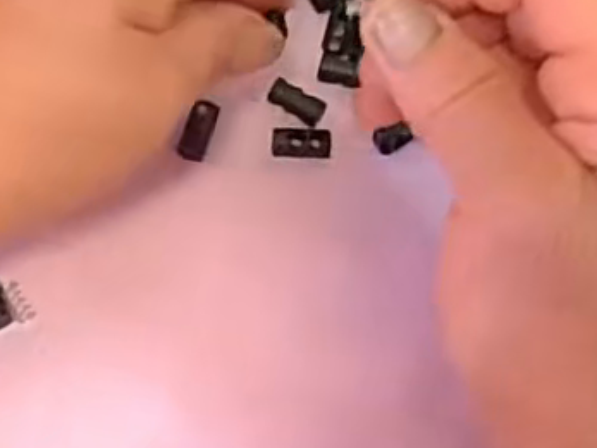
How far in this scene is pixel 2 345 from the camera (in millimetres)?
290

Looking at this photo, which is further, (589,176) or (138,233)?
(138,233)

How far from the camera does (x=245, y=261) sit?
0.308m

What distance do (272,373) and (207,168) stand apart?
0.072 meters

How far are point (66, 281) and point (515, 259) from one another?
13.8 centimetres

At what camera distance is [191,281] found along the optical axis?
0.998ft

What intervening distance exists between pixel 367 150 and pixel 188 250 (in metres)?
0.065

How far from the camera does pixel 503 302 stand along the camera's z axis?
0.228 meters

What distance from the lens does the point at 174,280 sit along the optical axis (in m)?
0.304

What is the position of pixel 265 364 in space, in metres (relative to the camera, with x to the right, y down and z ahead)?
(-0.009, 0.039, 0.291)

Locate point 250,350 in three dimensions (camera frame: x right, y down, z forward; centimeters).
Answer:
(-1.4, 3.6, 29.3)

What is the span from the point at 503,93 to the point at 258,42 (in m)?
0.080

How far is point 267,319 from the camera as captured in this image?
0.976 ft

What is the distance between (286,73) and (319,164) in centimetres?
3.5

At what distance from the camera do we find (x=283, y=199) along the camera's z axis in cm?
31.9

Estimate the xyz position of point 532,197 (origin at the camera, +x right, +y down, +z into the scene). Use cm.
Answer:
(4.7, -0.5, 22.1)

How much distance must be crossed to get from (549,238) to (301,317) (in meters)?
0.096

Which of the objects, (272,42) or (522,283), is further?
(272,42)

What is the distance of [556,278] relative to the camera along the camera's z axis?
220 mm

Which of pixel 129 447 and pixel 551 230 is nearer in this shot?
pixel 551 230

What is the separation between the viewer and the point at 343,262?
12.02 inches
